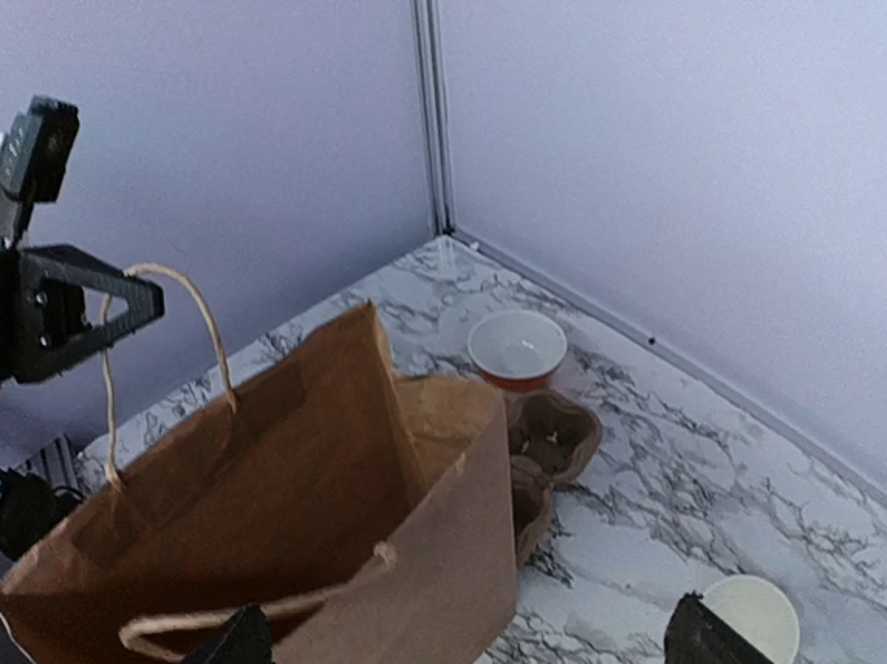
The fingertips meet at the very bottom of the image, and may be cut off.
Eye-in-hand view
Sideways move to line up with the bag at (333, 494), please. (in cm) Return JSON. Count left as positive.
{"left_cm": 7.5}

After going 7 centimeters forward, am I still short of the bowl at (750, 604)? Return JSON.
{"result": true}

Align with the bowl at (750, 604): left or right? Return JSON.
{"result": "right"}

